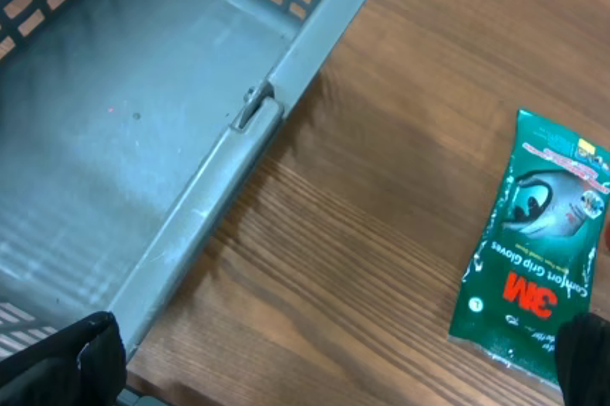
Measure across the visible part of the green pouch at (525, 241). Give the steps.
Actual span ≈ 12.6 cm
Edges: (485, 228), (593, 264)
Apparent span = √((593 − 485)² + (264 − 228)²) = 114 px
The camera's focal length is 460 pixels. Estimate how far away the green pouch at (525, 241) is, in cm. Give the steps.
Distance = focal length × actual span / apparent span = 460 × 12.6 / 114 = 50.8 cm
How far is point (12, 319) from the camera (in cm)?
31.0
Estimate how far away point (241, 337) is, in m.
0.41
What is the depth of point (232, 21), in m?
0.48
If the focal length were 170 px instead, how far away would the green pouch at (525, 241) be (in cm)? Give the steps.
Distance = focal length × actual span / apparent span = 170 × 12.6 / 114 = 18.8 cm
